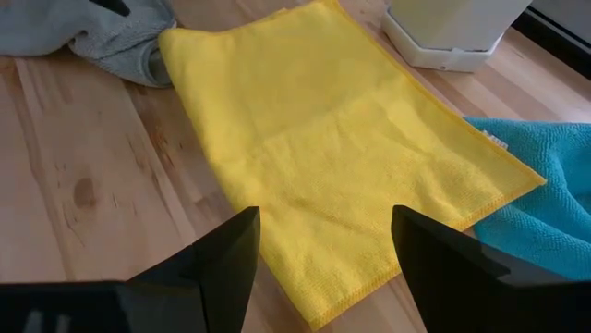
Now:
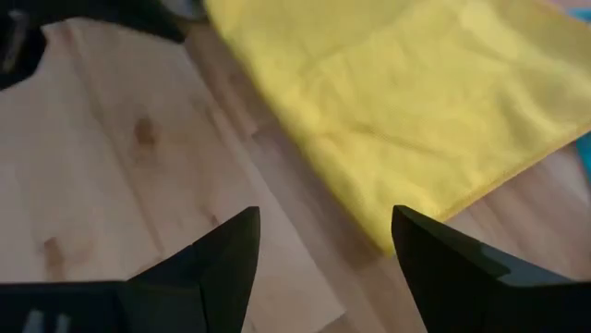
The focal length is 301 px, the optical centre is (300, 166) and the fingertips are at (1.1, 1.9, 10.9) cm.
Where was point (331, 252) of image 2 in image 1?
[262, 324]
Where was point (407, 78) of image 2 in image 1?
[342, 160]
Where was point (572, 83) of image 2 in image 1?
[471, 176]
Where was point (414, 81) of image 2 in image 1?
[347, 164]
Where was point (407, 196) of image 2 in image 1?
[334, 270]
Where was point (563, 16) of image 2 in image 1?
[462, 121]
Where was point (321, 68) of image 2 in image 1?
[267, 146]
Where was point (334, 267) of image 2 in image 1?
out of view
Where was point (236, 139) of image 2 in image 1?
[179, 204]
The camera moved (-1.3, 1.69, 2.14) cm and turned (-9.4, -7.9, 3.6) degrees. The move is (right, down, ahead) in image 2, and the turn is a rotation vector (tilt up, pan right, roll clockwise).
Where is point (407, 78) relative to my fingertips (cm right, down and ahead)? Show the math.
Same point in image 1: (342, 160)
Lens distortion: small
With the camera's turn undone = (342, 160) rotated by (9.4, 7.9, -3.6) degrees = (385, 105)
Disparity in y = 105 - 78 = 27 px
Pixels from centre = 105 - 166 = -61 px
Depth = (focal length * move down - pixels from centre * move ahead) / disparity = (301 * 1.69 - (-61) * 2.14) / 27 = (508.69 - (-130.54)) / 27 = 639.23 / 27 = 23.7 cm
Right of the camera = (x - centre x) * depth / focal length = (407 - 300) * 23.7 / 301 = 8.4 cm
Down from the camera = (y - centre y) * depth / focal length = (78 - 166) * 23.7 / 301 = -6.9 cm
Offset = (right, down, depth) - fingertips = (8.4, -6.9, 23.7) - (1.1, 1.9, 10.9) = (7.3, -8.8, 12.8) cm
Between the fingers? no
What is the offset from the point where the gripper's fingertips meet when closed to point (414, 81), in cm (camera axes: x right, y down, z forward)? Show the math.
Same point in image 1: (347, 164)
Lens distortion: small
With the camera's turn undone = (347, 164) rotated by (9.4, 7.9, -3.6) degrees = (390, 109)
Disparity in y = 109 - 81 = 28 px
Pixels from centre = 109 - 166 = -57 px
Depth = (focal length * move down - pixels from centre * move ahead) / disparity = (301 * 1.69 - (-57) * 2.14) / 28 = (508.69 - (-121.98)) / 28 = 630.67 / 28 = 22.5 cm
Right of the camera = (x - centre x) * depth / focal length = (414 - 300) * 22.5 / 301 = 8.5 cm
Down from the camera = (y - centre y) * depth / focal length = (81 - 166) * 22.5 / 301 = -6.4 cm
Offset = (right, down, depth) - fingertips = (8.5, -6.4, 22.5) - (1.1, 1.9, 10.9) = (7.4, -8.3, 11.6) cm
Between the fingers? no
